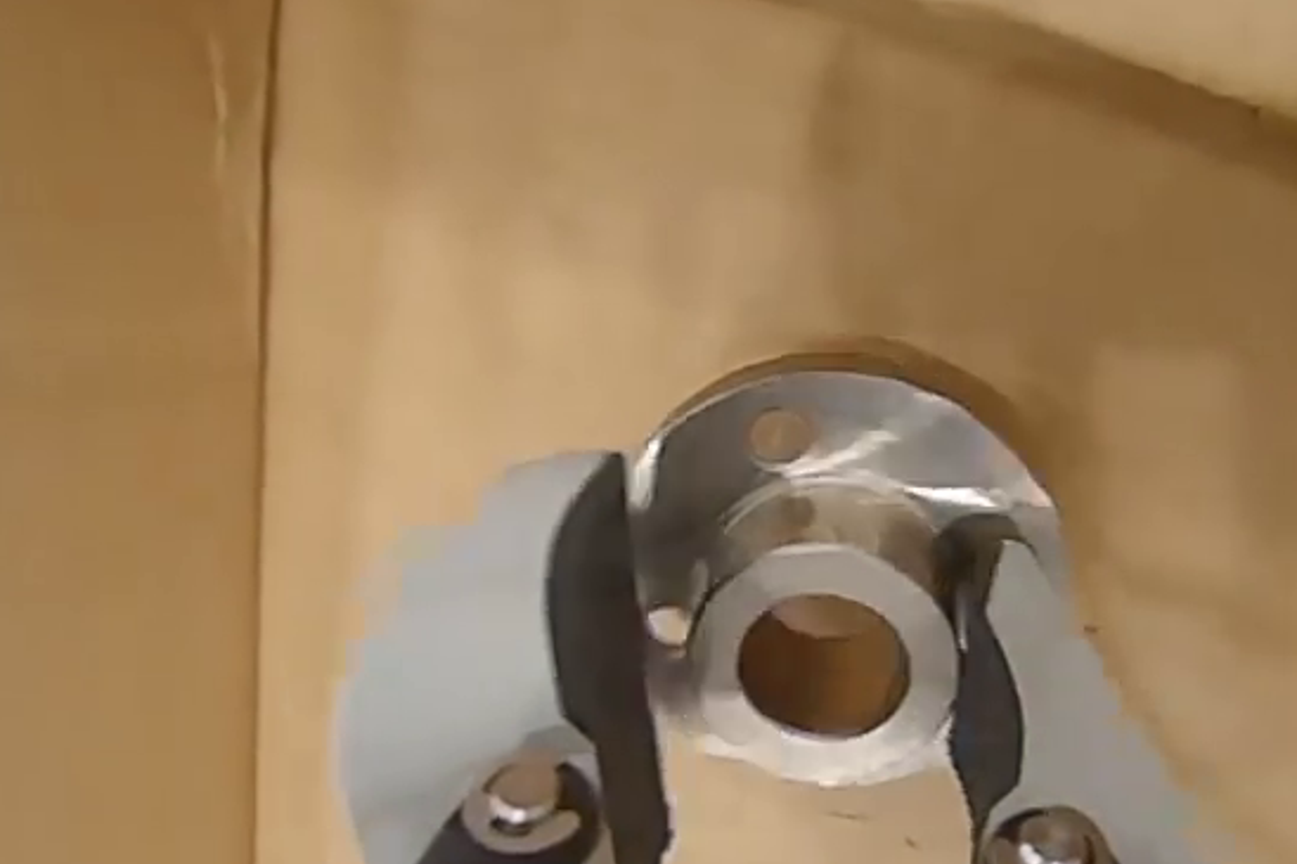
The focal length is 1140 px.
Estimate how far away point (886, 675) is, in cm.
12.8
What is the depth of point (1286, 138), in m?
0.117
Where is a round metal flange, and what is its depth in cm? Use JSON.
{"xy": [791, 507], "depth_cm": 12.4}
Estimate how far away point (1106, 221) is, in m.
0.127
